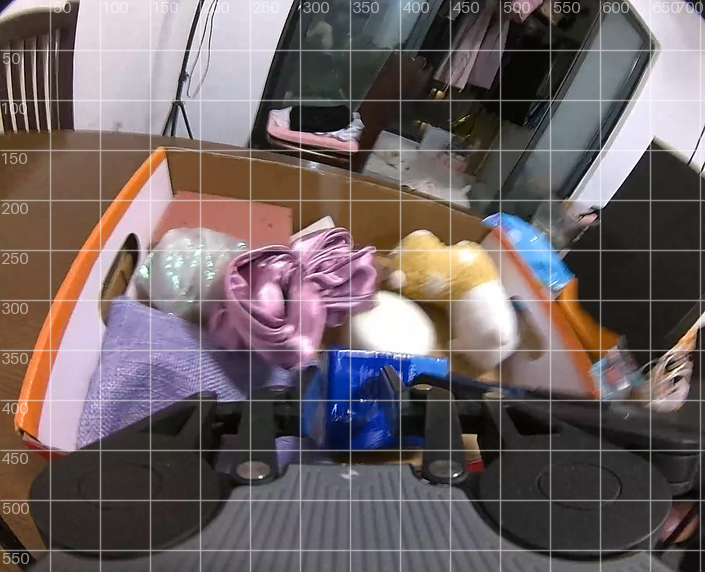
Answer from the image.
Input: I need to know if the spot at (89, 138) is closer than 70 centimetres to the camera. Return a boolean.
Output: true
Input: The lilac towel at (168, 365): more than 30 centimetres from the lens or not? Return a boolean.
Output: false
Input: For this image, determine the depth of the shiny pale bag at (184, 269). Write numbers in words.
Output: sixteen centimetres
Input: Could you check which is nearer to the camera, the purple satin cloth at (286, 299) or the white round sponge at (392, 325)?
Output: the purple satin cloth
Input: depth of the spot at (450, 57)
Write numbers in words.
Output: two hundred twenty-seven centimetres
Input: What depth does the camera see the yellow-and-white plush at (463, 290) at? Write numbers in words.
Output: twenty-seven centimetres
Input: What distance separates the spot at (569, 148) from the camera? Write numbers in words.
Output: one hundred eighty-five centimetres
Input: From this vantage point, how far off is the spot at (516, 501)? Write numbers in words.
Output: four centimetres
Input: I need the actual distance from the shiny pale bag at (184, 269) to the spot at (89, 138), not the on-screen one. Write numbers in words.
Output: thirty-six centimetres
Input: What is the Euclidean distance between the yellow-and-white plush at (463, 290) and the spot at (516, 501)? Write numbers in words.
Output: twenty-three centimetres
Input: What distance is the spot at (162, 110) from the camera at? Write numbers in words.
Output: one hundred twenty-nine centimetres
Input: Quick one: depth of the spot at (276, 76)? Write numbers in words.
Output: one hundred thirty-eight centimetres
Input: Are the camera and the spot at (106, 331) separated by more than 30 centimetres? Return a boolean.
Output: false
